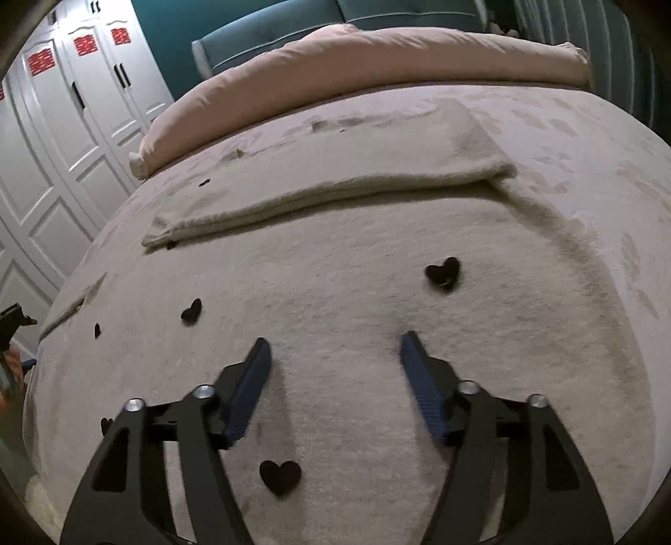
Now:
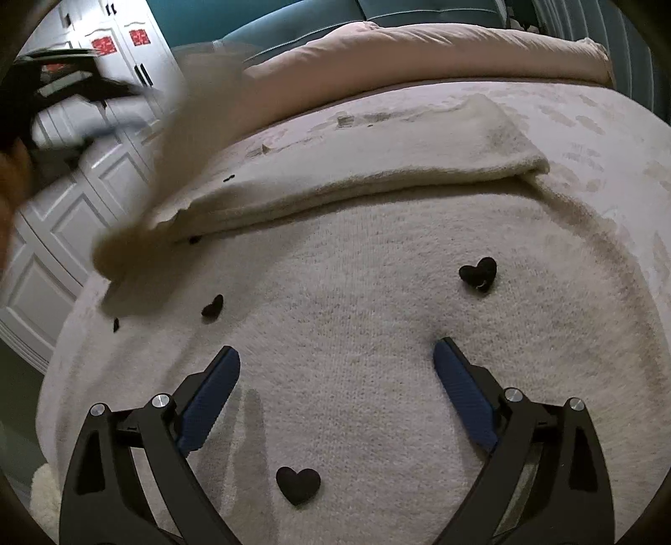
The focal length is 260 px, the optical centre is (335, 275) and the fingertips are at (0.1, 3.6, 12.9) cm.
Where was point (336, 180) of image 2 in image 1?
[308, 186]
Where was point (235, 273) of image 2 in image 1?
[212, 277]
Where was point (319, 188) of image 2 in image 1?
[291, 194]
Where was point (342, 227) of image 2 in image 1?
[313, 231]
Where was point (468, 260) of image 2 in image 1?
[433, 261]
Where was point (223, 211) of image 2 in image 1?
[200, 216]
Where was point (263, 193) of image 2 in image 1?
[238, 198]
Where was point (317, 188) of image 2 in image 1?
[290, 193]
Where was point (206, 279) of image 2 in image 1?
[185, 284]
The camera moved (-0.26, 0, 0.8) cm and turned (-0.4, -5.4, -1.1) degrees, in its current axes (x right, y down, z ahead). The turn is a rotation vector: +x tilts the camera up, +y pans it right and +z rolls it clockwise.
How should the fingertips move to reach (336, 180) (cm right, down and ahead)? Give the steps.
Same point in image 1: (308, 186)
Lens distortion: small
Corrected for the turn = (308, 186) rotated by (0.4, 5.4, 1.1) degrees = (334, 184)
Shift in y = 184 - 180 = 4 px, too small to triangulate
Depth: about 19.9 cm
Right of the camera: about 0.1 cm
Down from the camera: about -7.7 cm
Offset = (right, down, depth) - fingertips = (0.1, -7.7, 19.9) - (0.1, 3.6, 12.9) = (0.0, -11.3, 7.0) cm
Between the fingers? no
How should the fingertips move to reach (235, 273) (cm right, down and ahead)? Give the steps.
Same point in image 1: (212, 277)
Lens distortion: small
Corrected for the turn = (212, 277) rotated by (0.4, 5.4, 1.1) degrees = (241, 273)
Shift in x = 241 - 235 = 6 px, too small to triangulate
Depth: about 19.1 cm
Right of the camera: about -7.7 cm
Down from the camera: about -0.2 cm
Offset = (right, down, depth) - fingertips = (-7.7, -0.2, 19.1) - (0.1, 3.6, 12.9) = (-7.8, -3.8, 6.2) cm
Between the fingers? no
